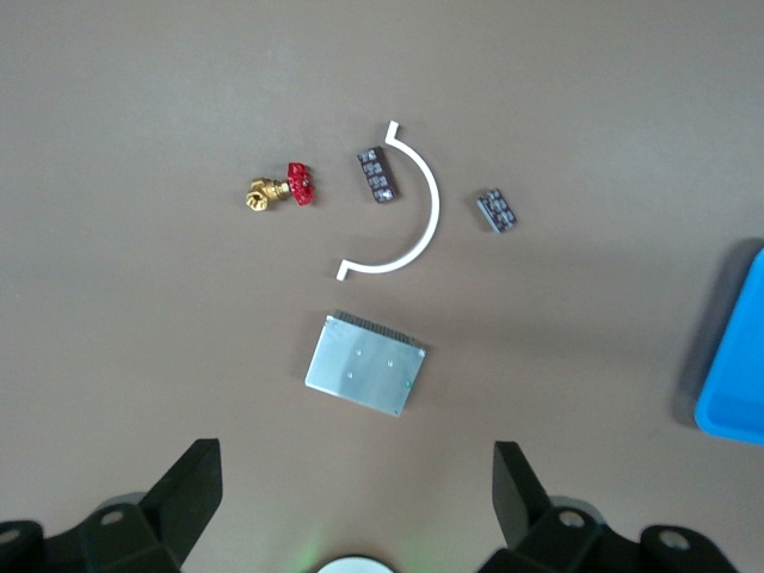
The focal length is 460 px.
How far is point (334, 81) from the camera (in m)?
0.542
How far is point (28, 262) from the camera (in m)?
0.601
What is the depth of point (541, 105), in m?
0.541
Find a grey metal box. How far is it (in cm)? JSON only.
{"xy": [367, 363], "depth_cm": 58.5}
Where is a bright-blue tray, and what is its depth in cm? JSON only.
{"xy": [731, 402], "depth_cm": 62.0}
